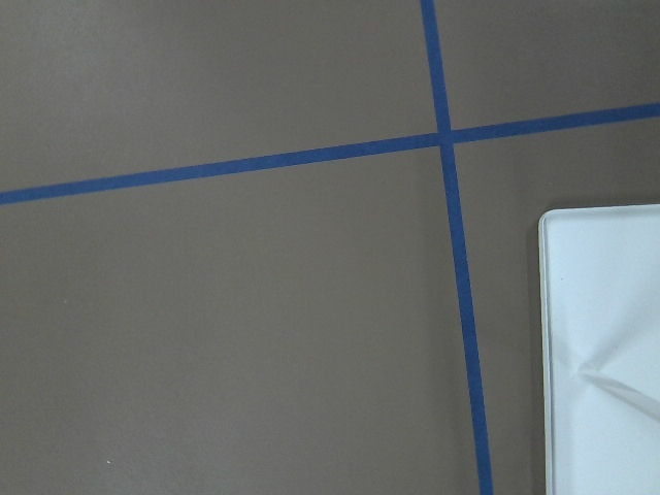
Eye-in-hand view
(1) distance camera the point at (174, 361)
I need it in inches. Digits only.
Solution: 14.6
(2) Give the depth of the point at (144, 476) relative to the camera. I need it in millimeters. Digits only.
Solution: 375
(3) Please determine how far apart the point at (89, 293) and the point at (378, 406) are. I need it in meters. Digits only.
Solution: 0.241
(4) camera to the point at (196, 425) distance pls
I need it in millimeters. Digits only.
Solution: 371
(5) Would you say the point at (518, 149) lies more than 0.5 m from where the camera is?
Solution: No
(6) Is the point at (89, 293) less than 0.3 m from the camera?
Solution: No
